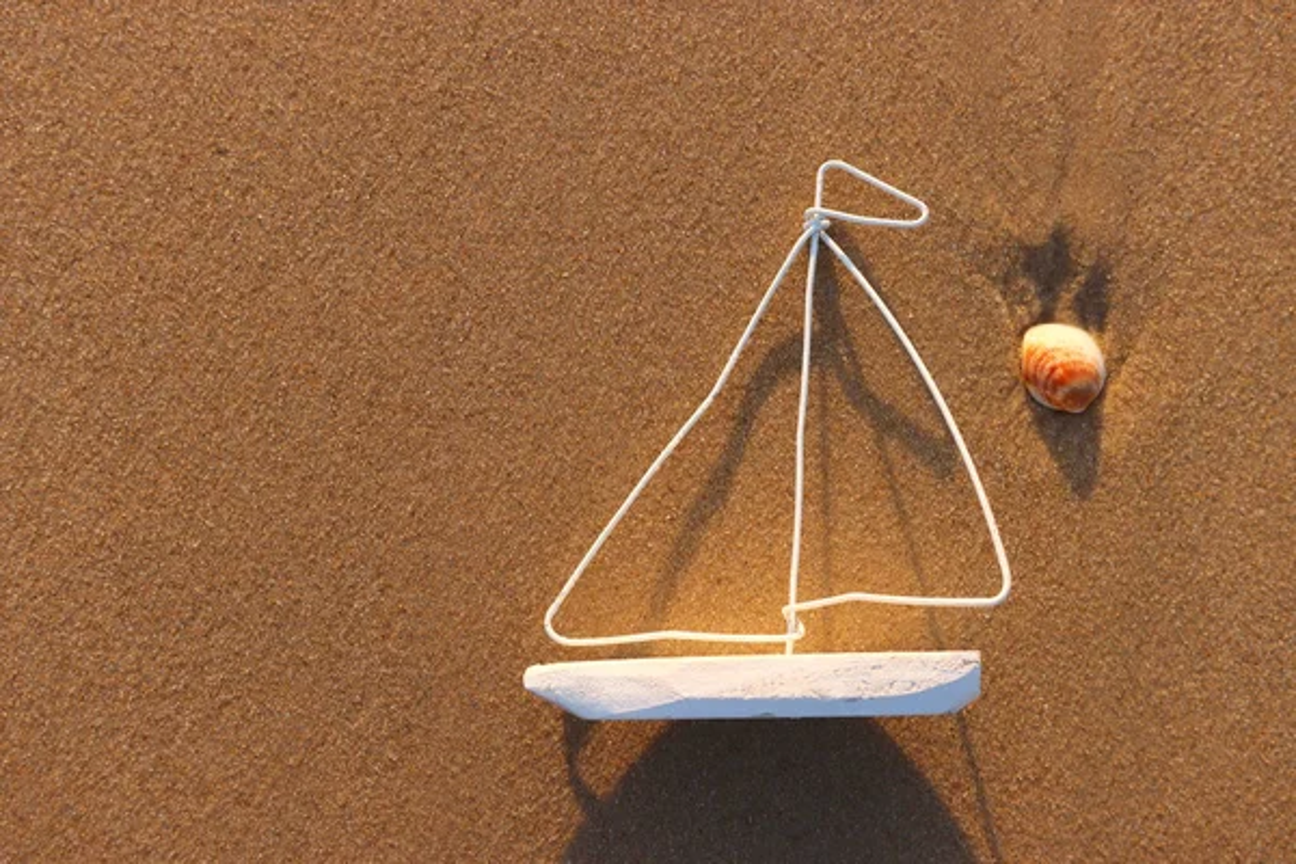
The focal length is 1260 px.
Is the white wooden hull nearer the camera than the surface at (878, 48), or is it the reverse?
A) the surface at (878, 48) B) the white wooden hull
B) the white wooden hull
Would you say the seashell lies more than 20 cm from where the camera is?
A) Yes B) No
A) Yes
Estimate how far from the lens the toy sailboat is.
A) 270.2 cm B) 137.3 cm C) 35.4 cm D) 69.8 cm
C) 35.4 cm
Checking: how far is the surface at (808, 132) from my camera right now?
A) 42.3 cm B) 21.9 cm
A) 42.3 cm
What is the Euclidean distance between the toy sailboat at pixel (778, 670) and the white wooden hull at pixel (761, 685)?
0.6 cm
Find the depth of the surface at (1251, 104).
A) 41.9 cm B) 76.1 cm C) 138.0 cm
A) 41.9 cm
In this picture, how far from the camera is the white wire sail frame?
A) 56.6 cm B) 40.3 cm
B) 40.3 cm
